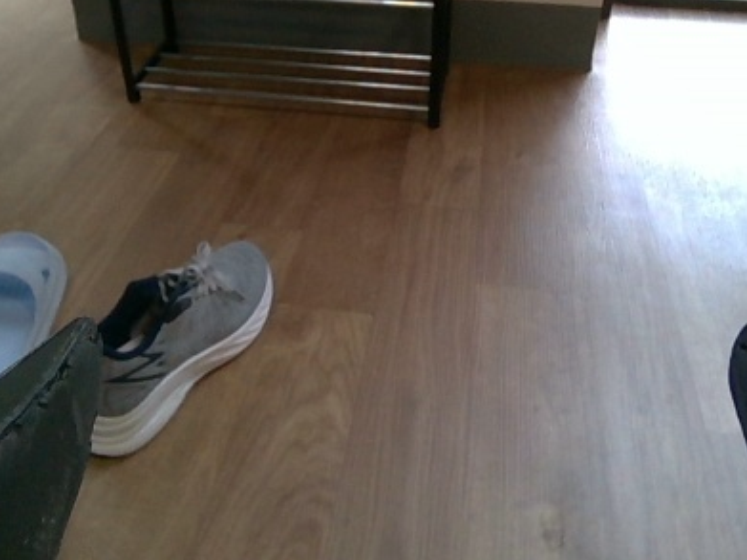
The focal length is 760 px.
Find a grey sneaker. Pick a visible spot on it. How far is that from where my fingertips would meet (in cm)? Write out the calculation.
Where the fingertips would meet: at (413, 344), depth ≈ 10.0 cm
Grey sneaker: at (180, 316), depth ≈ 74.1 cm
Ahead = object depth − fingertip depth = 74.1 − 10.0 = 64.1 cm
Right of the fingertips ≈ -17.6 cm
Down from the fingertips ≈ 11.7 cm
Total distance = √(ahead² + right² + down²) = √(64.1² + (-17.6)² + 11.7²) = 67.5 cm
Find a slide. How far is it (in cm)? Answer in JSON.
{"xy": [4, 304], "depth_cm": 77.5}
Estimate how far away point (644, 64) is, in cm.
140.8
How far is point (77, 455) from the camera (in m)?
0.09
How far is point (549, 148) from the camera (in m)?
1.15
